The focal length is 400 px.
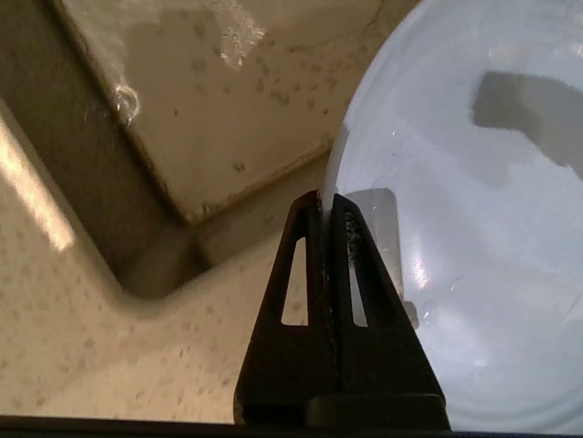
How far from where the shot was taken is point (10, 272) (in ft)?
0.48

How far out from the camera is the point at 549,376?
0.558ft

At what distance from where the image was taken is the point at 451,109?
14.3 centimetres

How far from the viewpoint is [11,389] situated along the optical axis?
0.15 m

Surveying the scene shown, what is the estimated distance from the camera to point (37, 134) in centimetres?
16.1

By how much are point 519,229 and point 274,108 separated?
0.826ft

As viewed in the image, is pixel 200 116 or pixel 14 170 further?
pixel 200 116

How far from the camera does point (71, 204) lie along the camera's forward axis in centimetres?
15.7

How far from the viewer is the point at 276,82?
0.36 meters

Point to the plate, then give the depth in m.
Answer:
(498, 243), 0.161 m

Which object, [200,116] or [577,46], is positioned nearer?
[577,46]

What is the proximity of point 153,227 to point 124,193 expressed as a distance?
0.04 m

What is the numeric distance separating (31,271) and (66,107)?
0.11 meters

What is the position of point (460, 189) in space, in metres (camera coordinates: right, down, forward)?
(0.064, -0.011, 0.152)

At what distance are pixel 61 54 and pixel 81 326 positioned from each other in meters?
0.21

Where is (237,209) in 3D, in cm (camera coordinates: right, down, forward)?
(-4.9, -0.8, 35.2)

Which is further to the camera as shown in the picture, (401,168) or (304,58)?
(304,58)

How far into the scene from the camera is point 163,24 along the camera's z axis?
1.093 ft
